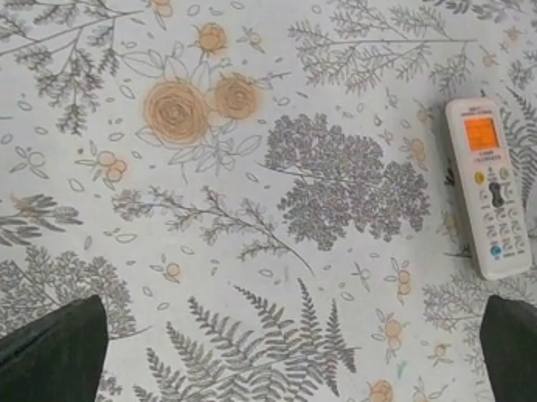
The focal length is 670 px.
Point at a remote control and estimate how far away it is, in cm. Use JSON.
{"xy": [502, 247], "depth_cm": 47.9}
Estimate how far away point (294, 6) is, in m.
0.446
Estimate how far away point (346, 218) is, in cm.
44.3
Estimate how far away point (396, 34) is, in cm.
48.7
